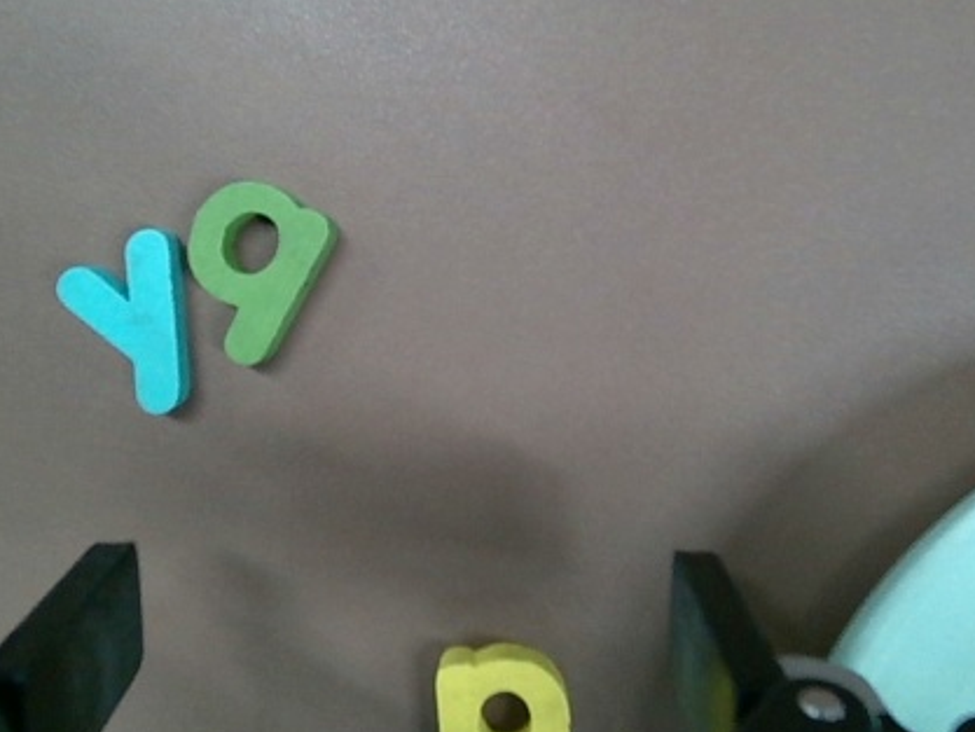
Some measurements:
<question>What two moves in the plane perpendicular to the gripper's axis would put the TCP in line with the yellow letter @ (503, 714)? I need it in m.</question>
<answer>It's 0.017 m to the right and 0.034 m down.</answer>
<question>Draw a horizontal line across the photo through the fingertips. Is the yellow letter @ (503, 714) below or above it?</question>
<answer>In the photo, the yellow letter @ (503, 714) is below the fingertips.</answer>
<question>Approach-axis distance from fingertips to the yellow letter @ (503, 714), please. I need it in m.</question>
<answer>0.009 m in the pointing direction.</answer>
